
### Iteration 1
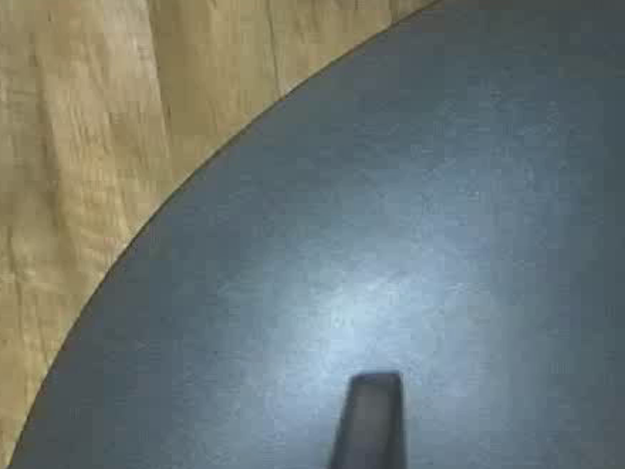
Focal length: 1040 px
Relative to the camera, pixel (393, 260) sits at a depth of 20.7 inches.

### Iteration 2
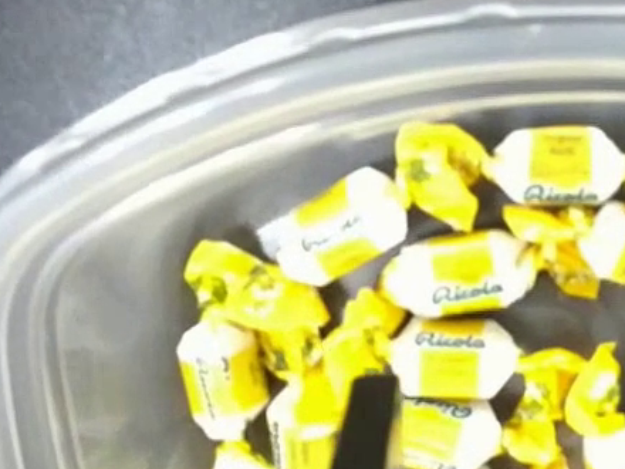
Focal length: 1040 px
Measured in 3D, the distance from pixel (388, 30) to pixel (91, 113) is 2.4 inches.
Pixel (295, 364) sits 7.9 inches from the camera.

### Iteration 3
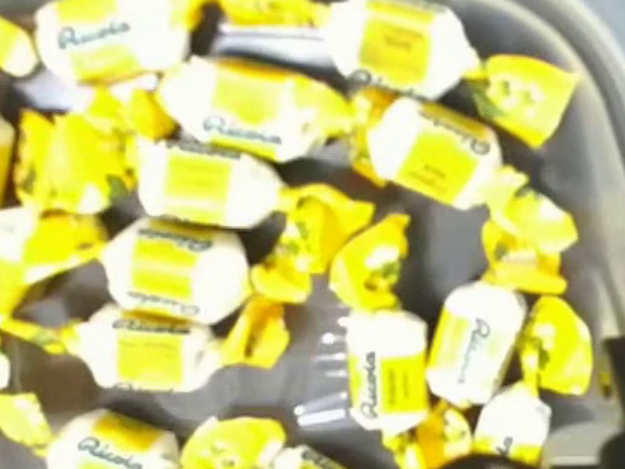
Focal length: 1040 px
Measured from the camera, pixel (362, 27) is 6.7 inches away.
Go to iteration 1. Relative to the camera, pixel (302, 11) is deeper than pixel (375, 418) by 44.7 inches.
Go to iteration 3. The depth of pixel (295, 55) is 7.1 inches.
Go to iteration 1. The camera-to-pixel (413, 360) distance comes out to 20.8 inches.
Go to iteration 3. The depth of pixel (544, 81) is 6.6 inches.
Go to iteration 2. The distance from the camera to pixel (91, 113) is 8.5 inches.
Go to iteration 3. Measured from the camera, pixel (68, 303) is 8.1 inches away.
